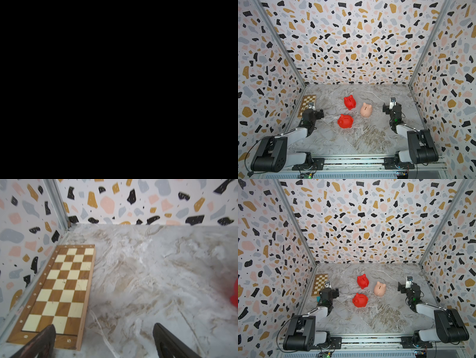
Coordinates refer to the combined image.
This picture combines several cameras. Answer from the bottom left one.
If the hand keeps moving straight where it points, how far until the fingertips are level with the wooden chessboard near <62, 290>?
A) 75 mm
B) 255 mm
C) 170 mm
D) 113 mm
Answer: D
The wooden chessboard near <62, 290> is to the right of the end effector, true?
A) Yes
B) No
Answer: B
